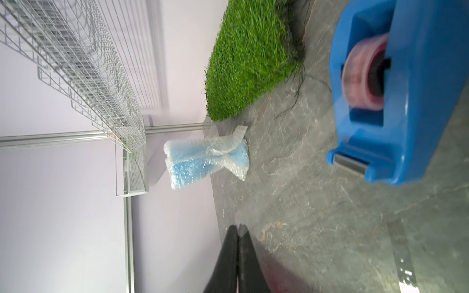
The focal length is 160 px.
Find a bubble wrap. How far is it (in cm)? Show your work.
Position in the image: (196, 158)
Opposite edges: (165, 162), (247, 152)
Size in pixels = sqrt((247 - 165)^2 + (162 - 152)^2) = 83 px
True size ≈ 17.5 cm
Depth = focal length * true size / size in pixels = 160 * 17.5 / 83 = 33.7 cm
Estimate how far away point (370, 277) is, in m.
0.159
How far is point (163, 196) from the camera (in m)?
0.796
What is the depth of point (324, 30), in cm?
17.7
